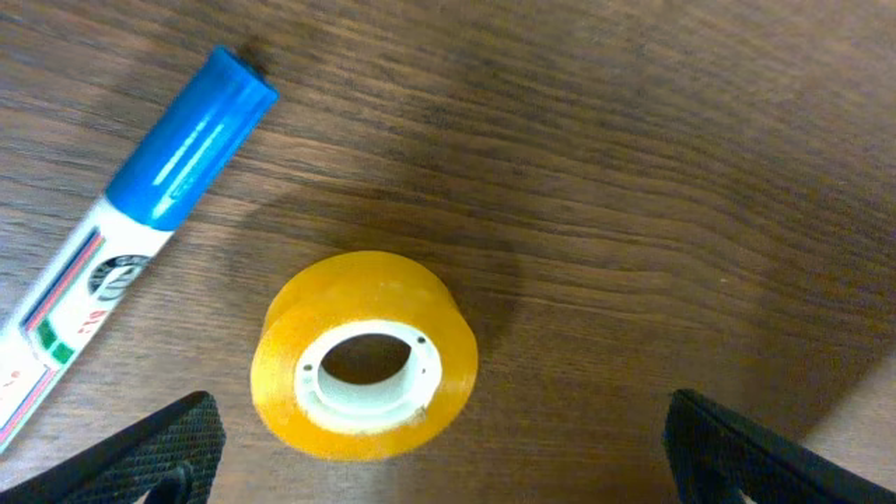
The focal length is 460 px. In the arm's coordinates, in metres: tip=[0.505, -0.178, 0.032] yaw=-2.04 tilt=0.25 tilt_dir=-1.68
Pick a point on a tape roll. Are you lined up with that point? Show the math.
Tape roll: pixel (366, 354)
Going straight down, the gripper lands at: (425, 357)
Offset right in the image ≈ -0.014 m
Offset up in the image ≈ -0.009 m
Image right, in the arm's axes = (cos(yaw), sin(yaw)) = (cos(-2.04), sin(-2.04)) = (-0.452, -0.892)
Image up, in the arm's axes = (-sin(yaw), cos(yaw)) = (0.892, -0.452)
Move = offset right × image right + offset up × image up = -0.014 × (-0.452, -0.892) + (-0.009) × (0.892, -0.452) = (-0.002, 0.017) m
Target = tip + move = (0.505, -0.178) + (-0.002, 0.017) = (0.503, -0.161) m
Distance to move = √((-0.002)² + 0.017²) = 0.017 m
Lined up (within 0.02 m)? 0.017 < 0.02, so yes
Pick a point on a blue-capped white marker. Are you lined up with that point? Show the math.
Blue-capped white marker: pixel (140, 240)
Going straight down, the gripper lands at: (425, 357)
Offset right in the image ≈ -0.059 m
Offset up in the image ≈ 0.034 m
Image right, in the arm's axes = (cos(yaw), sin(yaw)) = (cos(-2.04), sin(-2.04)) = (-0.452, -0.892)
Image up, in the arm's axes = (-sin(yaw), cos(yaw)) = (0.892, -0.452)
Move = offset right × image right + offset up × image up = -0.059 × (-0.452, -0.892) + 0.034 × (0.892, -0.452) = (0.057, 0.037) m
Target = tip + move = (0.505, -0.178) + (0.057, 0.037) = (0.562, -0.141) m
Distance to move = √(0.057² + 0.037²) = 0.068 m
Lined up (within 0.02 m)? 0.068 ≥ 0.02, so no
